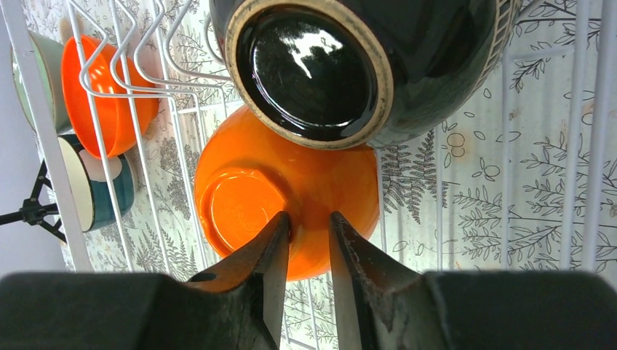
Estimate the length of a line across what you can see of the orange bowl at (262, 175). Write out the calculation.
Real size ≈ 10.4 cm
Edge pixels: (196, 169), (374, 228)
Size in the image = √((374 - 196)² + (228 - 169)²) = 188 px
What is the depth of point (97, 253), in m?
0.532
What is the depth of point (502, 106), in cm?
15.5
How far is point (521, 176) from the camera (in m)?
0.157
